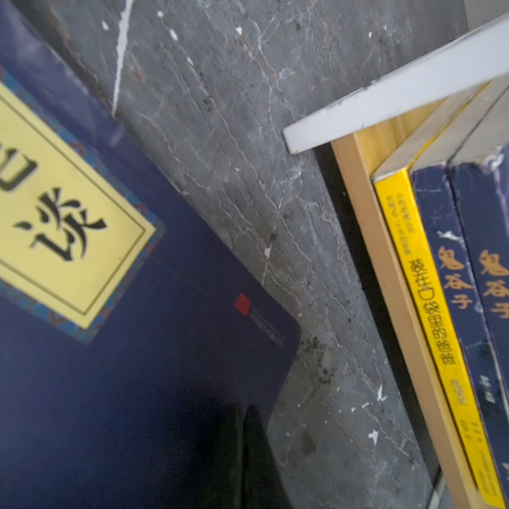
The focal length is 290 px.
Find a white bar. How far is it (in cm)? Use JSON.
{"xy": [470, 75], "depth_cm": 8.4}
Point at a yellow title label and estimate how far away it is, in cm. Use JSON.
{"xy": [0, 177], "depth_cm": 6.6}
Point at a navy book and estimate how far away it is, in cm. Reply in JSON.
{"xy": [29, 374], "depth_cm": 6.8}
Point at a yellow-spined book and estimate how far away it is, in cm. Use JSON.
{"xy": [427, 309], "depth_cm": 13.1}
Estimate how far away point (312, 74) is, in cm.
15.1
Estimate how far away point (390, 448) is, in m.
0.192
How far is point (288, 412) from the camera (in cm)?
13.7
